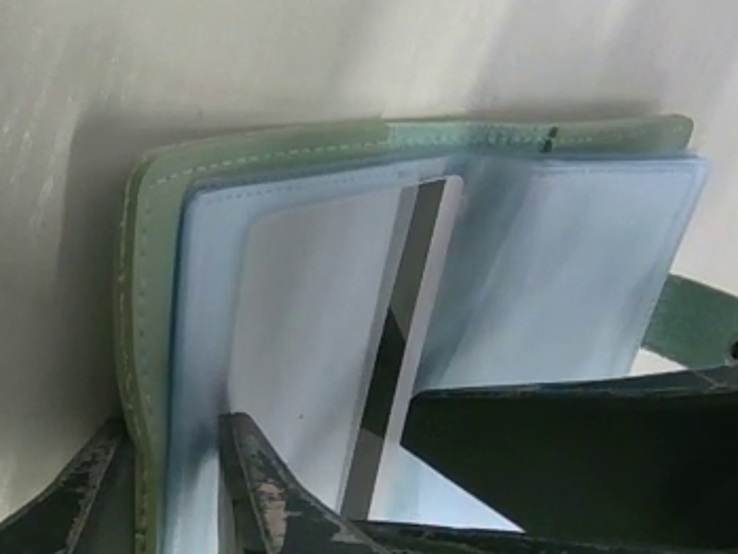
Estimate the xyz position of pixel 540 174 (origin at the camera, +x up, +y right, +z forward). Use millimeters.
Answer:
(20, 32, 189)

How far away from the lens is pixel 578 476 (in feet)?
0.604

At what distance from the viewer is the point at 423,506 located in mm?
213

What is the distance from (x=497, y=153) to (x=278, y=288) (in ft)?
0.182

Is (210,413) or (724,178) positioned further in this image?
(724,178)

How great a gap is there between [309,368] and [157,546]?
41 mm

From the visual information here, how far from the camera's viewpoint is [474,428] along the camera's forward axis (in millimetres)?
188

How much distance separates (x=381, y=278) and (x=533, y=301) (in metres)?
0.050

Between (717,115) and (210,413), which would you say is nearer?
(210,413)

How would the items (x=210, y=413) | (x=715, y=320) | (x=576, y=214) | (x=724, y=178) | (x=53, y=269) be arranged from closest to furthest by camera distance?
1. (x=53, y=269)
2. (x=210, y=413)
3. (x=576, y=214)
4. (x=715, y=320)
5. (x=724, y=178)

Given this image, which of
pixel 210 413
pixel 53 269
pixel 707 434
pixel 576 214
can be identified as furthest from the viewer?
pixel 576 214

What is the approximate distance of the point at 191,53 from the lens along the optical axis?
0.122 metres

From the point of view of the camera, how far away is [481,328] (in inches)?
7.74

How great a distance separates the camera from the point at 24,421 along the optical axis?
0.412 ft

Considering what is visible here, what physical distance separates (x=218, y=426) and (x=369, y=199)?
4.5cm

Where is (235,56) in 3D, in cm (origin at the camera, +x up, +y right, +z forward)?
(3.1, -1.9, 12.8)

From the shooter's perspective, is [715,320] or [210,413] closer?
[210,413]

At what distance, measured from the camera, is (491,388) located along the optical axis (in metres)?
0.187

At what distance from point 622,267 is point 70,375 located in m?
0.138

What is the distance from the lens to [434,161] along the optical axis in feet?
0.543

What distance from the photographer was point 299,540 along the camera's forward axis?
0.294 feet

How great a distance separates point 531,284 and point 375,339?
0.044 m

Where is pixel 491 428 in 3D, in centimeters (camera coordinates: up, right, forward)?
(-3.0, 2.3, 18.6)
